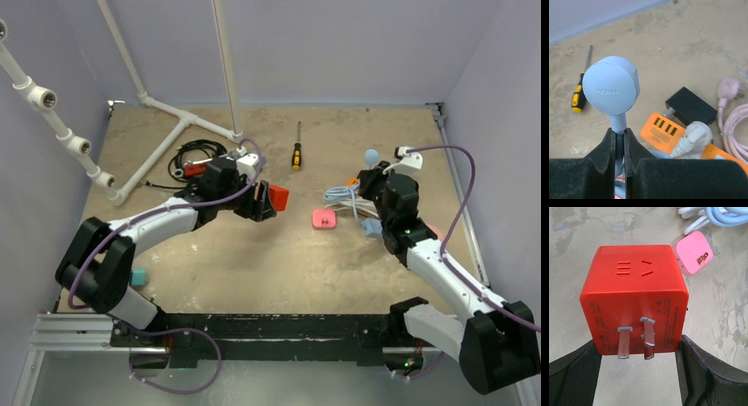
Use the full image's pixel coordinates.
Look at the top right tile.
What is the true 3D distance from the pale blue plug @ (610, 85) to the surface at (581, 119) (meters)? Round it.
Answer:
0.31 m
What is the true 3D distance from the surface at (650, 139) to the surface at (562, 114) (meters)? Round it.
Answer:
0.23 m
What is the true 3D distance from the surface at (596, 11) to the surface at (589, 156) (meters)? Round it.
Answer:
0.52 m
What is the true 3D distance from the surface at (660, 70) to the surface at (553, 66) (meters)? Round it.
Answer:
0.31 m
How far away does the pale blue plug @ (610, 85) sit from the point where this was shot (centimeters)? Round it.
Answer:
10 cm
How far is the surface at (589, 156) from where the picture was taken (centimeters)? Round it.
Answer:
8 cm
